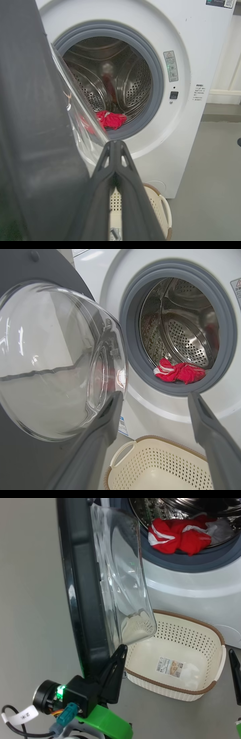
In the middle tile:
- The drum at pixel x=181, y=334 to the spot at x=174, y=384, how far?
- 361mm
- Is the drum at pixel x=181, y=334 farther from the camera than the basket at pixel x=169, y=443? Yes or no?
- yes
- does the spot at x=226, y=350 sit closer to the lens than the spot at x=174, y=384 does
Yes or no?
- yes
- Distance of the basket at pixel x=169, y=443 relative to the spot at x=143, y=461?
- 123mm
- Report the depth value at the spot at x=166, y=335.
- 809mm
- How much distance separates the camera from the spot at x=143, y=461?
- 550mm
